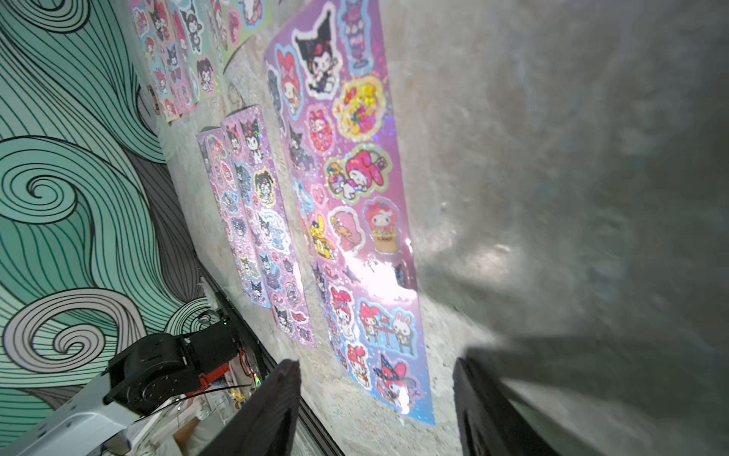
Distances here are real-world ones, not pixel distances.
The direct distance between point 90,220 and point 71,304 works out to 17 cm.
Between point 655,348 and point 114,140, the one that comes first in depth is point 655,348.
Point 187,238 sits 62 cm from the camera.
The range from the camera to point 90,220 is 51 cm.
